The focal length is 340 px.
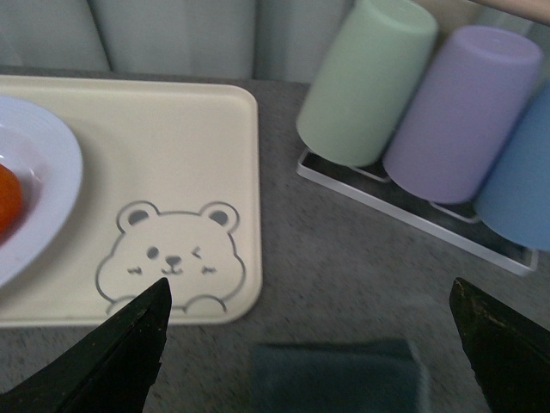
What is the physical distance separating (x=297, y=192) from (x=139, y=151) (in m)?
0.168

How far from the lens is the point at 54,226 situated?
255mm

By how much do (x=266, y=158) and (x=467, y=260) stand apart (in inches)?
8.56

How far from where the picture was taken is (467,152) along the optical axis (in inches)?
9.35

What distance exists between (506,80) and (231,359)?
0.255 m

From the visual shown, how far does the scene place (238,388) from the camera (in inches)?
9.20

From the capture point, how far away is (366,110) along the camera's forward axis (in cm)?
24.6

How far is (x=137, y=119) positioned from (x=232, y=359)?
0.277 meters

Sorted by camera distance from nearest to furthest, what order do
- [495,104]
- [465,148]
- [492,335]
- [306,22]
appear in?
1. [492,335]
2. [495,104]
3. [465,148]
4. [306,22]

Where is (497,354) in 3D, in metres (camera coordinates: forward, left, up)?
(0.082, -0.053, -0.035)

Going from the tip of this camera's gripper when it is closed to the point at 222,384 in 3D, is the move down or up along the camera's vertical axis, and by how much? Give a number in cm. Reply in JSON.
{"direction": "down", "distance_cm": 9.7}

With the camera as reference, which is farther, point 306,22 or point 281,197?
point 306,22

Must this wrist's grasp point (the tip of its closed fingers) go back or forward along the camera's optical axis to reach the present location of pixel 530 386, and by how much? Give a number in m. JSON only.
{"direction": "back", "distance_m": 0.027}

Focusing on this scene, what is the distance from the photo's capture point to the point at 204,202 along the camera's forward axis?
0.319m

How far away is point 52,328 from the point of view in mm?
246

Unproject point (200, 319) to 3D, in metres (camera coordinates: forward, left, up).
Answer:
(0.253, 0.055, -0.080)

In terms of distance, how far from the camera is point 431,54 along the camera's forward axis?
227 mm

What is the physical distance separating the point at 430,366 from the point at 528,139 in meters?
0.173

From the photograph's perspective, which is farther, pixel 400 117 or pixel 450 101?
pixel 400 117

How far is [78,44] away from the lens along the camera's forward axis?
1.254 ft

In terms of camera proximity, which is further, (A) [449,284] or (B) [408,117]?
(A) [449,284]

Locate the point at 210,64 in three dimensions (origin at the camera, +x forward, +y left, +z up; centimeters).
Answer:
(41.3, 8.0, 17.7)

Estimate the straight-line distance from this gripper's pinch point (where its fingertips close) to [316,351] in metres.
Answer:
0.155

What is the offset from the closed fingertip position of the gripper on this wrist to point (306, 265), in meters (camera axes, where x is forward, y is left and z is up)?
(0.193, -0.018, -0.024)

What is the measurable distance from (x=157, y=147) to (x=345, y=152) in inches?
7.76

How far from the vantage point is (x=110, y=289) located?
0.263 metres

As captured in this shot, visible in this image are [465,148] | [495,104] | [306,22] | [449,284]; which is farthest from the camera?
[306,22]
